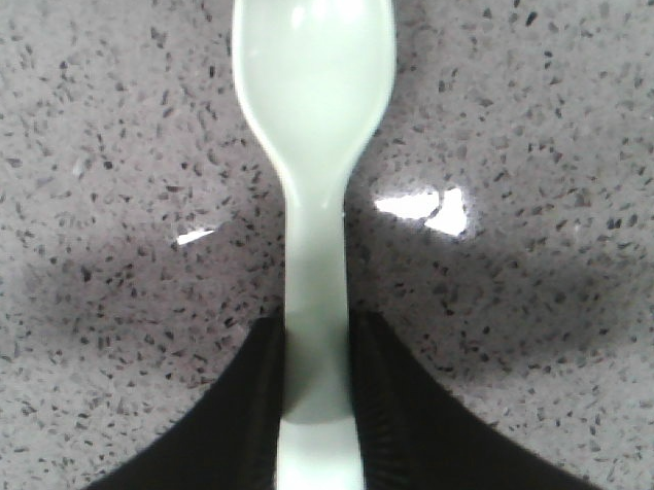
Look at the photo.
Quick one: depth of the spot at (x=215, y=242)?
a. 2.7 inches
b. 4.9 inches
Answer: b
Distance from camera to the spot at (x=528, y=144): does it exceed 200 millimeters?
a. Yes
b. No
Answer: b
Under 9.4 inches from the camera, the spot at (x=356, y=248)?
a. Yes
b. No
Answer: a
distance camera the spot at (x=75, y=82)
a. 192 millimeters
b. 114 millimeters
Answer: b
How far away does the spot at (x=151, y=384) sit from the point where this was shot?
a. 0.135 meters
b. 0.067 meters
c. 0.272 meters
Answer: a
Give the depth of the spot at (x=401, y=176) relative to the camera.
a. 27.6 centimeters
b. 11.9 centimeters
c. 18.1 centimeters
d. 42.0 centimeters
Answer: b
